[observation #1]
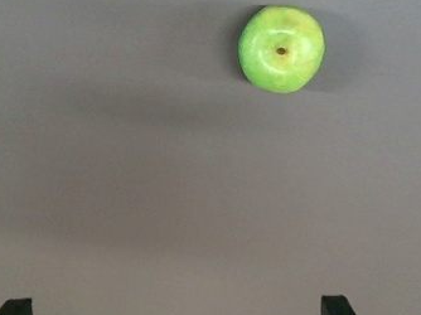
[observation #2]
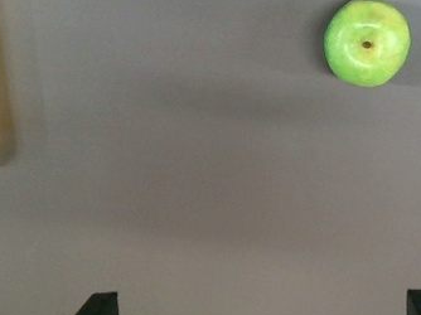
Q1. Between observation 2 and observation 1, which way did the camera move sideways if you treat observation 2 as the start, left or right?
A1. Right

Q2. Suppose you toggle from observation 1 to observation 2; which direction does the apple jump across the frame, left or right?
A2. Right

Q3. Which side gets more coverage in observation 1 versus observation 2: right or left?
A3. Right

